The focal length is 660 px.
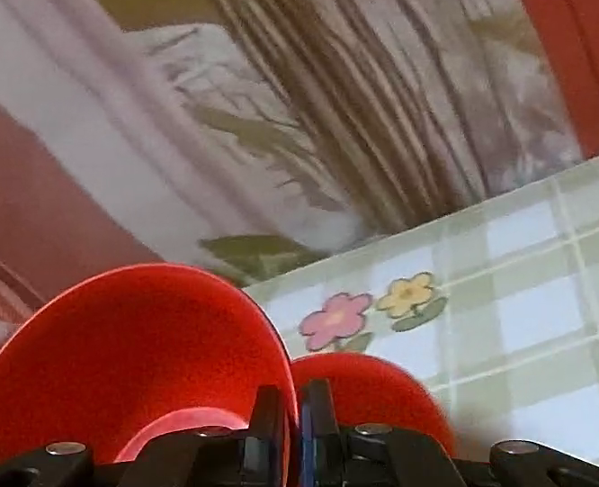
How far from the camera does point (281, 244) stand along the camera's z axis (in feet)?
1.51

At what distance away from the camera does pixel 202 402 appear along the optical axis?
0.20 meters

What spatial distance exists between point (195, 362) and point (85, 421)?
4.1cm

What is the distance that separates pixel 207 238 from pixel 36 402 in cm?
27.7

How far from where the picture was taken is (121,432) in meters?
0.20

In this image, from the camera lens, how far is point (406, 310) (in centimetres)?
33.2

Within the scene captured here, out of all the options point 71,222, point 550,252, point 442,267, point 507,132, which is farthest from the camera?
point 71,222

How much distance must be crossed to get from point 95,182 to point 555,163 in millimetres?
290

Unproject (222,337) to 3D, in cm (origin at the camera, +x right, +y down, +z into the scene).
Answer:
(-2.1, 2.5, 18.1)

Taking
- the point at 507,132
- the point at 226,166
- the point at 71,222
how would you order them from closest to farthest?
1. the point at 507,132
2. the point at 226,166
3. the point at 71,222

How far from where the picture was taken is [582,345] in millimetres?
258

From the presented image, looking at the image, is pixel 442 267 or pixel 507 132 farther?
pixel 507 132

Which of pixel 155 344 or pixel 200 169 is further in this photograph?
pixel 200 169

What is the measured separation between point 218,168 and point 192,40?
9.0 centimetres

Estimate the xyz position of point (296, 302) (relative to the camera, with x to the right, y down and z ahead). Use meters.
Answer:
(-0.002, 0.034, 0.390)

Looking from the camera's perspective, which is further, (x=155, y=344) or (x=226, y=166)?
(x=226, y=166)

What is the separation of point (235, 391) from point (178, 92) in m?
0.23

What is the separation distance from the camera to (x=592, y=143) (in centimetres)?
37.4

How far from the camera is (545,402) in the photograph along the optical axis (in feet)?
0.81

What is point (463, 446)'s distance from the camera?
25.4 cm

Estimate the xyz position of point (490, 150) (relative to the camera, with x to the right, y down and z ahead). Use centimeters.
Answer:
(11.5, -5.6, 39.2)

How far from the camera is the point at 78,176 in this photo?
419 mm
